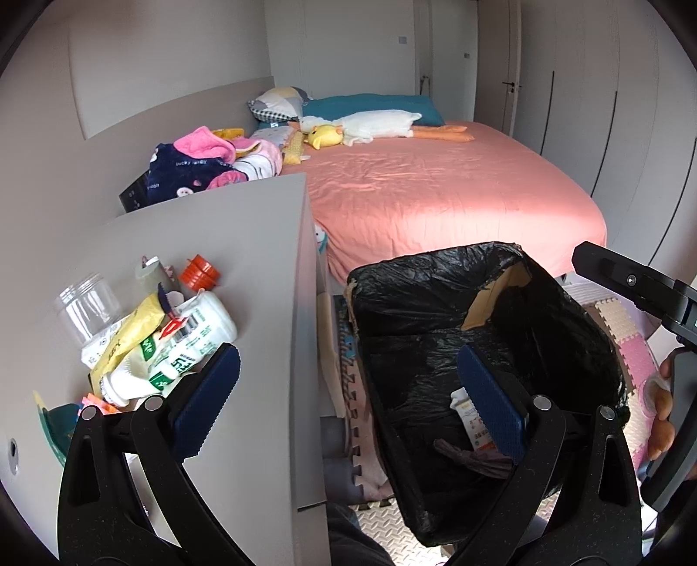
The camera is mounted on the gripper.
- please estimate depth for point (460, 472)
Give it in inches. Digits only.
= 13
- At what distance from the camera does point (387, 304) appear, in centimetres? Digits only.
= 43
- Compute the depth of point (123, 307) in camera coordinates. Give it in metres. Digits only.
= 0.25
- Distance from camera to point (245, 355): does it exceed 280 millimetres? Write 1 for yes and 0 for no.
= 0
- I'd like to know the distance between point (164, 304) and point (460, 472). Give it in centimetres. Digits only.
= 46
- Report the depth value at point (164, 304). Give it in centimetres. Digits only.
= 19
